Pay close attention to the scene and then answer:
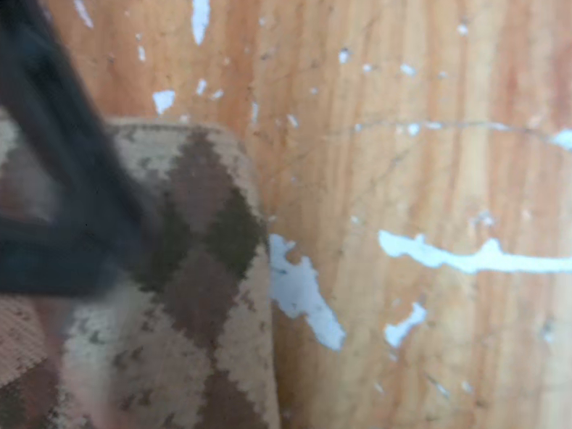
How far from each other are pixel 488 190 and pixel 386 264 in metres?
0.024

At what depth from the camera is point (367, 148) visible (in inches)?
4.37

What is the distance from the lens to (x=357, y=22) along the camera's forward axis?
0.112 m

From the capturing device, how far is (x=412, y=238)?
4.25 inches

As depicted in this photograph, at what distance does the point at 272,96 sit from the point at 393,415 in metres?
0.073

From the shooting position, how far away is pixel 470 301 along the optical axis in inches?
4.10

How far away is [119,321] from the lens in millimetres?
75

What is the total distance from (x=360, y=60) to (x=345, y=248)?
0.126ft

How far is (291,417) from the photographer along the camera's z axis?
0.116m

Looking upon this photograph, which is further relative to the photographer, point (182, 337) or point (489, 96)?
point (489, 96)

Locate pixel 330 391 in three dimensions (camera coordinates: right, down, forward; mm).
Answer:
(10, 38, 113)

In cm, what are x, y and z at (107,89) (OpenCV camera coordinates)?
(-5.1, -3.3, 13.4)

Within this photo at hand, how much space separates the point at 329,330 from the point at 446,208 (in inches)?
1.39

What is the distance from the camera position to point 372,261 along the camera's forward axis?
0.110 metres

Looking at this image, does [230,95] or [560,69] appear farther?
[230,95]

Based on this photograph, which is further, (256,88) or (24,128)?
(256,88)

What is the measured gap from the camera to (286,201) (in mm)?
117
